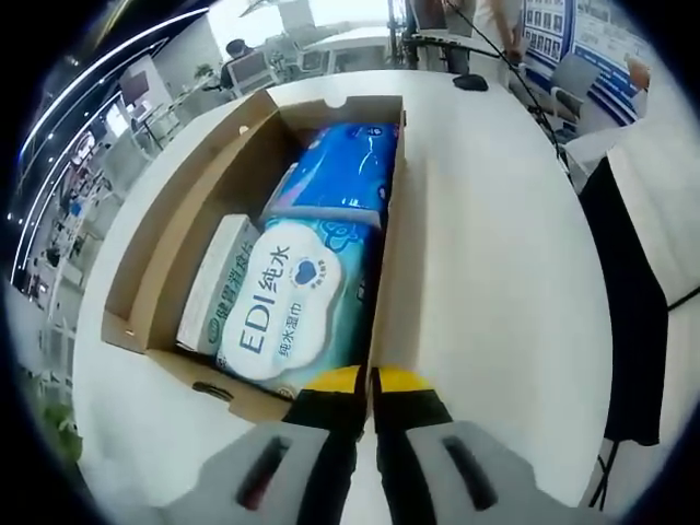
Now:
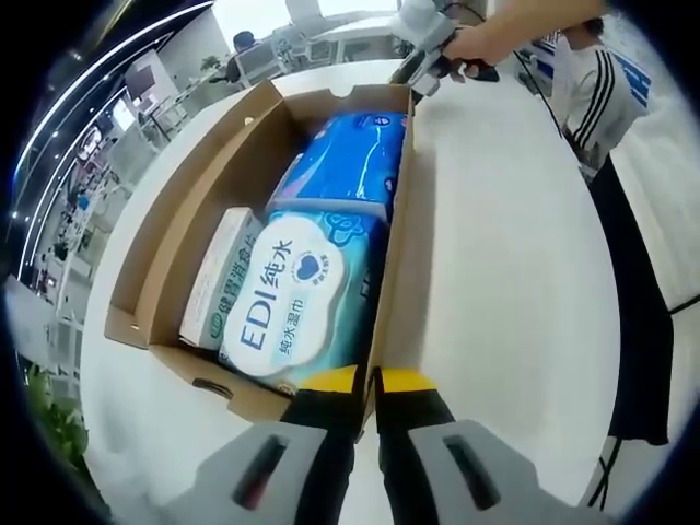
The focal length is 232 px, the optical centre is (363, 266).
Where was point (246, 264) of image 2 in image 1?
[243, 270]
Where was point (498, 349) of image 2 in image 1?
[491, 349]
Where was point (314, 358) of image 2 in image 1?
[313, 360]
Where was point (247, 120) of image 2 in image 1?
[242, 130]
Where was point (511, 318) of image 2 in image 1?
[502, 320]
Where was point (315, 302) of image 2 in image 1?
[313, 306]
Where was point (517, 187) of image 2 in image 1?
[506, 194]
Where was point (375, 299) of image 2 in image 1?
[372, 302]
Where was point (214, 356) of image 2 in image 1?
[212, 361]
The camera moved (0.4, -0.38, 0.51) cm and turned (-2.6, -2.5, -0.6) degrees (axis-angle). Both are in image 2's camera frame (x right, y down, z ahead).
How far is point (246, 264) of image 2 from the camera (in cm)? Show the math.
Same point in image 1: (243, 270)
Lens distortion: too large to triangulate
Estimated depth ≈ 17.0 cm
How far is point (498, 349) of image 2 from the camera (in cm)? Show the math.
Same point in image 1: (491, 349)
Lens distortion: too large to triangulate
Estimated depth ≈ 15.4 cm
